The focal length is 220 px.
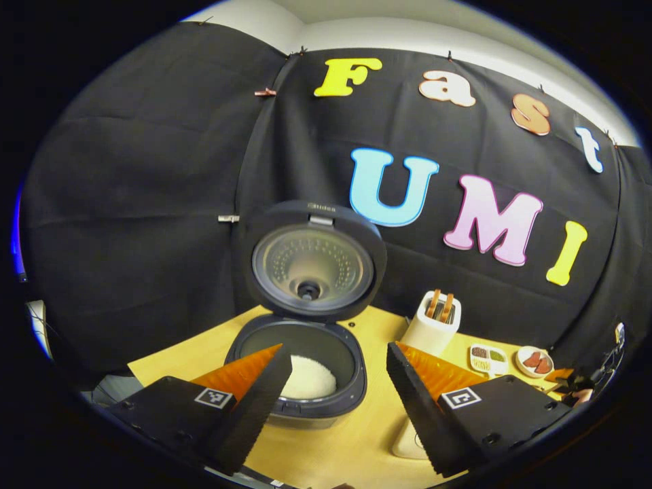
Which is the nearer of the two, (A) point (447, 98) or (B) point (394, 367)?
(B) point (394, 367)

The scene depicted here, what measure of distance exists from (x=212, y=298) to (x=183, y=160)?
73.2 cm

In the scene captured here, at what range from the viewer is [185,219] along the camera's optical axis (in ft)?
2.443

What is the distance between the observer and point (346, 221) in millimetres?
289

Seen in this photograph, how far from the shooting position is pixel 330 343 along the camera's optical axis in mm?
378

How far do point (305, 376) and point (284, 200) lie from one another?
762mm

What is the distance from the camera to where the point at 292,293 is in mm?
394

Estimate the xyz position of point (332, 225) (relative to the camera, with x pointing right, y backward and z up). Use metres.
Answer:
(0.009, -0.295, 0.030)

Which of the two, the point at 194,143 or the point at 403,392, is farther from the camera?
the point at 194,143

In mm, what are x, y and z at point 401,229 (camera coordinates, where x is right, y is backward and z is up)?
(269, -745, 61)

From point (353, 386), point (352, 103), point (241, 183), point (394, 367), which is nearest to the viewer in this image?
point (394, 367)

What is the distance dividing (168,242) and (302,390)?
766 mm

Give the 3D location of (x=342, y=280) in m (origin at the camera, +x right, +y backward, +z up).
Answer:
(0.029, -0.376, -0.073)

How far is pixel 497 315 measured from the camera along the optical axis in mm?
600

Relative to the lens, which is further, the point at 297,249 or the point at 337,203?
the point at 337,203

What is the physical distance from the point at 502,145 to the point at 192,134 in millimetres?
1176

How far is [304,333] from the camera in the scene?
395 millimetres

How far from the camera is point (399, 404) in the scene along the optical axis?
1.102 ft

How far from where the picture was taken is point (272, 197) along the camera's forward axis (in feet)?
3.053

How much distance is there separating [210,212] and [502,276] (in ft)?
3.956

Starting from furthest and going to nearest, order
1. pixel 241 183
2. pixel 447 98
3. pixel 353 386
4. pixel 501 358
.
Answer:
pixel 241 183, pixel 447 98, pixel 501 358, pixel 353 386

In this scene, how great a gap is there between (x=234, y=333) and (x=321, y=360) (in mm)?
281

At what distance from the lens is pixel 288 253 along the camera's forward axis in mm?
353
